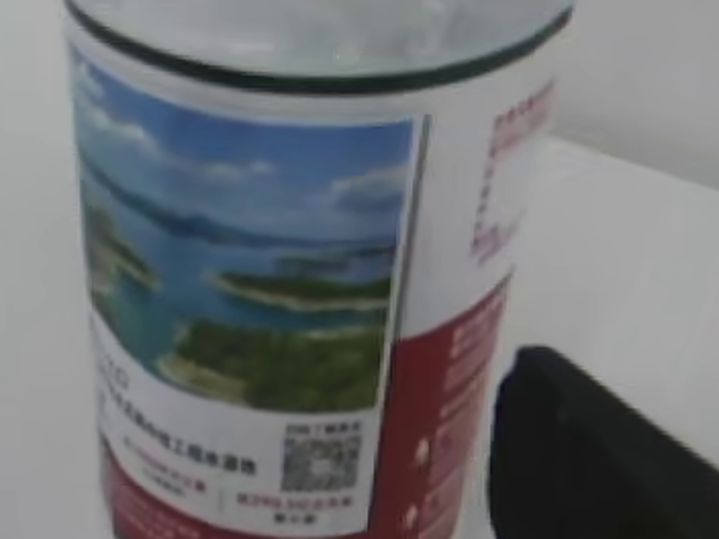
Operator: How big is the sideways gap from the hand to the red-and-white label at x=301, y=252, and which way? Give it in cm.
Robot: 1.1 cm right.
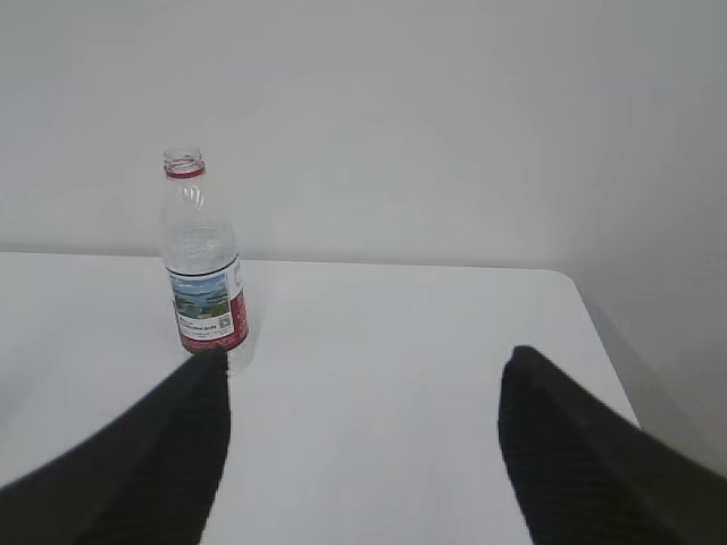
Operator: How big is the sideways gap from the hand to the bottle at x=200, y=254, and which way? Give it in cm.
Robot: 12.8 cm left.
